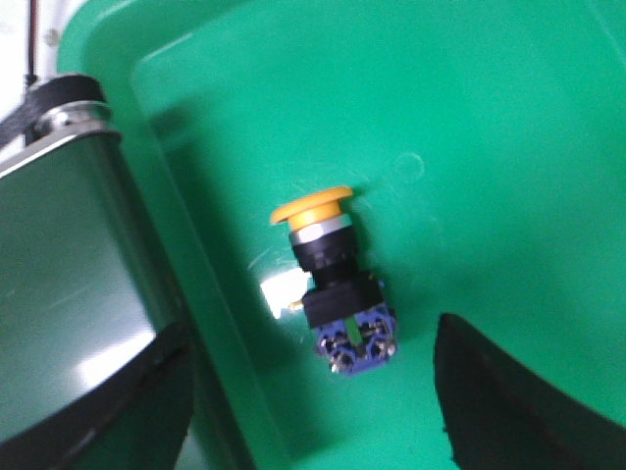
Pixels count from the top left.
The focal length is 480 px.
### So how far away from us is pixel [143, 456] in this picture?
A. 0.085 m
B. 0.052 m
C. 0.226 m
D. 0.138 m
A. 0.085 m

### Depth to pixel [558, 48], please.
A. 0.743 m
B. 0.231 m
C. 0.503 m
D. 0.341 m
B. 0.231 m

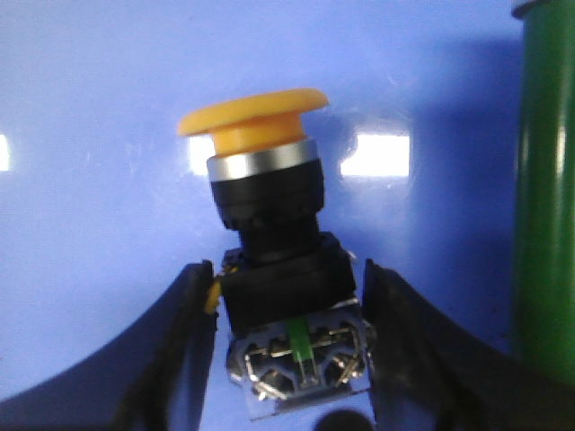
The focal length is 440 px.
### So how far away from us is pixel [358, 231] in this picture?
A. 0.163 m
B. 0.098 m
A. 0.163 m

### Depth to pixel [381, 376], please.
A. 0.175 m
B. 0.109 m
B. 0.109 m

